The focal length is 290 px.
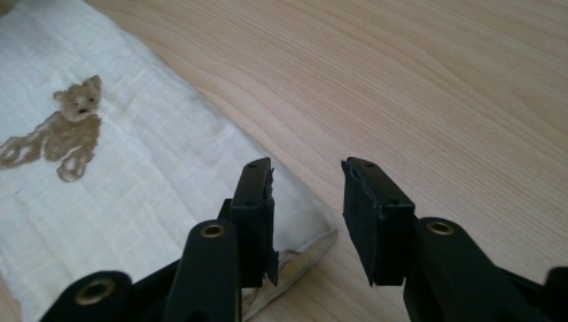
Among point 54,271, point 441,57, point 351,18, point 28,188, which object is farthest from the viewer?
point 351,18

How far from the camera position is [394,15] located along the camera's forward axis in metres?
0.22

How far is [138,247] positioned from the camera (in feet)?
0.48

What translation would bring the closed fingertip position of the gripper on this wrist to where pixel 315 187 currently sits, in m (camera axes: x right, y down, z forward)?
(0.008, 0.008, 0.045)

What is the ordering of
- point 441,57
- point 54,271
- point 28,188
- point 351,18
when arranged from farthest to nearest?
point 351,18, point 441,57, point 28,188, point 54,271

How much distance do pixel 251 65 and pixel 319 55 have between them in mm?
49

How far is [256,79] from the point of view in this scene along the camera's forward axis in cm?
19.8

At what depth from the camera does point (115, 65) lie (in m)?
0.21

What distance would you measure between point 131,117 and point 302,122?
4.34 inches

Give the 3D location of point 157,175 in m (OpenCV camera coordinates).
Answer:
(-0.072, 0.008, 0.166)

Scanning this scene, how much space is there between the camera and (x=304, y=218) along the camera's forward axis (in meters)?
0.14

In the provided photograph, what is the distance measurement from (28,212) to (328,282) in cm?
16.6

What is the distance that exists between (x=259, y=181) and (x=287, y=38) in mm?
165

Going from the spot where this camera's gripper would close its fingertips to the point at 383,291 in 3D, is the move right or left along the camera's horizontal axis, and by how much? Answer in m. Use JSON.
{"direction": "right", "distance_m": 0.036}

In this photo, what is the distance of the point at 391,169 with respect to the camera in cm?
16.0

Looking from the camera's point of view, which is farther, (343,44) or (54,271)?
(343,44)

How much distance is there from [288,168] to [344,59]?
0.09 meters

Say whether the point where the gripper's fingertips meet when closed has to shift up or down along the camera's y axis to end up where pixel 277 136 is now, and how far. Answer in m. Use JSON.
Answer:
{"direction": "up", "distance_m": 0.021}

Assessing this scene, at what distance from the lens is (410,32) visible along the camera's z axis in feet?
0.69

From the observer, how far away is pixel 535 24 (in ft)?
0.68

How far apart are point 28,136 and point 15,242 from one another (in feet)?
0.23

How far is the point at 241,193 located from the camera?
7.7 cm

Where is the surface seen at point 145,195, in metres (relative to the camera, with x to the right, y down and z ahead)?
(-0.077, 0.019, 0.161)

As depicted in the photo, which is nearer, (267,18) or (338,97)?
(338,97)

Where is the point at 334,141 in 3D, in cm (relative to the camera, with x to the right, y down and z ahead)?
(3.0, -1.1, 17.0)

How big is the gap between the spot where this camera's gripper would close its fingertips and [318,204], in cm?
4.2
